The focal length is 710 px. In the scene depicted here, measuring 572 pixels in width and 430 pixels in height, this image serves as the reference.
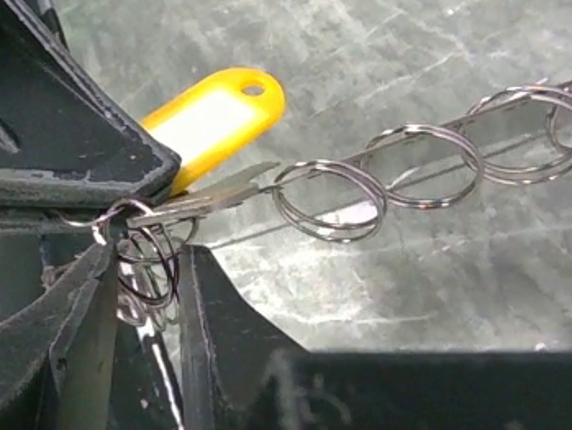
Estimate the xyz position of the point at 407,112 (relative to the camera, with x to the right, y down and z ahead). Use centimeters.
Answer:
(5.1, -4.4, 31.5)

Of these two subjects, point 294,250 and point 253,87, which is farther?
point 294,250

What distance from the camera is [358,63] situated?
1.089 ft

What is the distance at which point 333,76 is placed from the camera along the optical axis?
0.338 metres

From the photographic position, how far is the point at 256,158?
35.6 centimetres

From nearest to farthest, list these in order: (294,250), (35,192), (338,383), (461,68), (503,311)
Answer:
(338,383) < (35,192) < (503,311) < (461,68) < (294,250)

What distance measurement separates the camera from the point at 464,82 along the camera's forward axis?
0.303 metres

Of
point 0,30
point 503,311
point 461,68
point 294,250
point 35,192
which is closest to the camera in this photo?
point 35,192

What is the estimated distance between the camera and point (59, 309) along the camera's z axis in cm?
10.0

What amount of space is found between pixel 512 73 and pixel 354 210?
3.33 inches

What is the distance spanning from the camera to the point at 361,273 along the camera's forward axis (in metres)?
0.315

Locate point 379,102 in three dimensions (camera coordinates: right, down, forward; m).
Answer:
(0.040, -0.050, 0.323)

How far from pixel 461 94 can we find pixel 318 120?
67 millimetres

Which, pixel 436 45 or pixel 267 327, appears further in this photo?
pixel 436 45

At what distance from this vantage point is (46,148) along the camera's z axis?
0.151 m

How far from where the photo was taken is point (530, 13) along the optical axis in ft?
0.960

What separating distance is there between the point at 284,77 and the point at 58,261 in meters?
0.180

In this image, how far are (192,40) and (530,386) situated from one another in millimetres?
379

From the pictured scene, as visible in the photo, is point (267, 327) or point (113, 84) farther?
point (113, 84)

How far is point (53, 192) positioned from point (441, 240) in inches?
7.43

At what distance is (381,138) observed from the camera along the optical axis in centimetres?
30.8

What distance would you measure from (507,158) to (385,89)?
0.205ft

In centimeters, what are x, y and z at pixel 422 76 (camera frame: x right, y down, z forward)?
(5.7, -6.0, 31.3)
